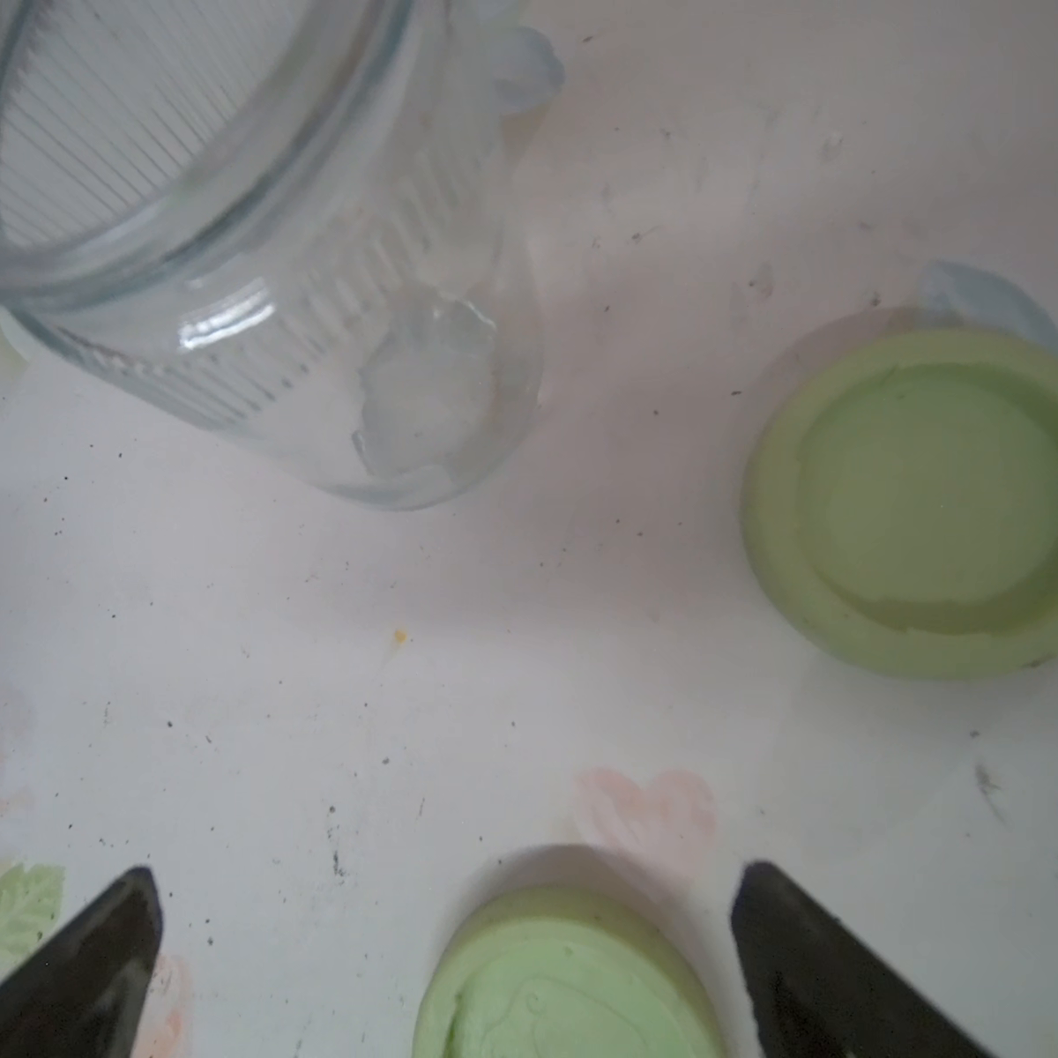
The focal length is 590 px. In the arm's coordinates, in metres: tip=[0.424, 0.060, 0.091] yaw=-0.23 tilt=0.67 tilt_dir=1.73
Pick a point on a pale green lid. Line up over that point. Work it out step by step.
Pale green lid: pixel (569, 979)
Where the gripper would land: (530, 782)
Offset right in the image: about 0.011 m
Offset up in the image: about -0.044 m
Image right, in the arm's axes = (cos(yaw), sin(yaw)) = (cos(-0.23), sin(-0.23)) = (0.974, -0.228)
Image up, in the arm's axes = (-sin(yaw), cos(yaw)) = (0.228, 0.974)
Move = offset right * image right + offset up * image up = 0.011 * (0.974, -0.228) + (-0.044) * (0.228, 0.974) = (0.001, -0.045) m
Goal = tip + move = (0.424, 0.060) + (0.001, -0.045) = (0.425, 0.015) m
Length of the move = sqrt(0.001^2 + (-0.045)^2) = 0.045 m
Lined up to begin with (within 0.02 m)? 0.045 >= 0.02, so no
